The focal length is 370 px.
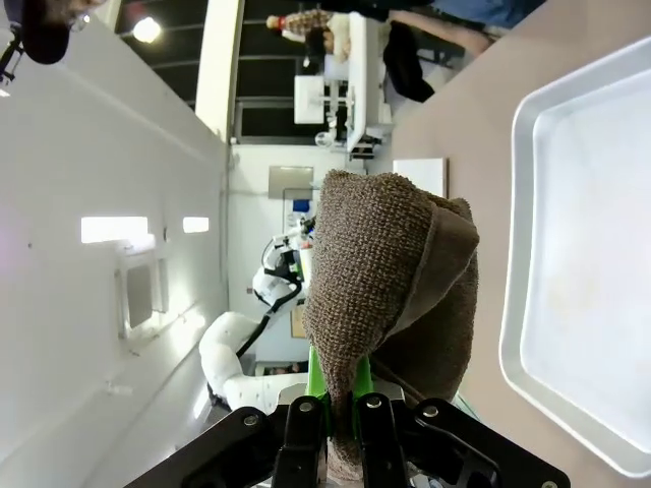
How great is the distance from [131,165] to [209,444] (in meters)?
3.15

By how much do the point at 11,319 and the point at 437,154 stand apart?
1.96 m

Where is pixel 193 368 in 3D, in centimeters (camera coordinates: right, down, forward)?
(-157.2, 140.7, 411.0)

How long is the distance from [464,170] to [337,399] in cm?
60.2

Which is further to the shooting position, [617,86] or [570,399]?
[570,399]

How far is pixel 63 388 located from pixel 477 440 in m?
2.39

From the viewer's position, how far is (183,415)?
3.59 meters

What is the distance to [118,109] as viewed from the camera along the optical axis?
2.40 m

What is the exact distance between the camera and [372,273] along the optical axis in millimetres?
117

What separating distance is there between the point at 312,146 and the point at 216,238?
6.312 ft

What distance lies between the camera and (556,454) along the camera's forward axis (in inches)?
12.67

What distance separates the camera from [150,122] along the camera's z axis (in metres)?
2.98

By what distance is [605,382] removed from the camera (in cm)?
26.9

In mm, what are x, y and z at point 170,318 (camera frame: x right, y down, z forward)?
(-1577, 691, 3524)

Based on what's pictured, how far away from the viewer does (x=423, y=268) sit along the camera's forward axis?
0.12 m

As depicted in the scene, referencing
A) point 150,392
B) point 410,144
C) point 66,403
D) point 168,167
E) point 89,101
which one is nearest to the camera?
point 410,144

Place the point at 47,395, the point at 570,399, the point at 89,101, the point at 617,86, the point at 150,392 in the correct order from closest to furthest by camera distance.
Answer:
the point at 617,86 → the point at 570,399 → the point at 47,395 → the point at 89,101 → the point at 150,392

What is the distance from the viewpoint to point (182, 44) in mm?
4811

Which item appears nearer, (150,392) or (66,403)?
(66,403)

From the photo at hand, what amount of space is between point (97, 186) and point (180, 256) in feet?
5.73

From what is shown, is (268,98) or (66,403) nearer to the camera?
(66,403)

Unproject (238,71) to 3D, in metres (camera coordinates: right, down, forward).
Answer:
(-1.324, -2.734, 5.125)

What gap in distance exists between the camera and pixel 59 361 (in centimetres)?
170.7
